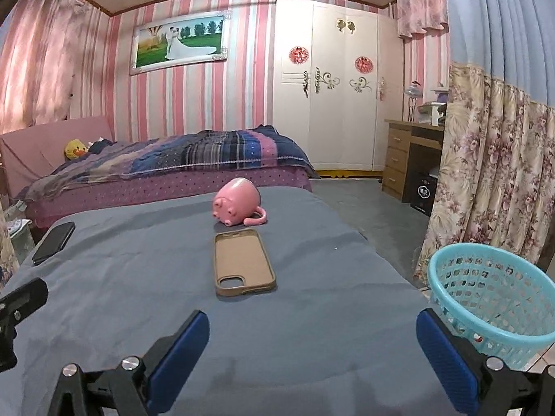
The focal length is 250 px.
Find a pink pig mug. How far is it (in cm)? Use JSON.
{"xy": [236, 202], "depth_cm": 42.3}
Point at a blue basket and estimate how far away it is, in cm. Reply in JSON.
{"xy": [495, 299], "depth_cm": 38.5}
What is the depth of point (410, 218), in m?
1.864
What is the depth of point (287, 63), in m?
2.172
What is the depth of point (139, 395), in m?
0.049
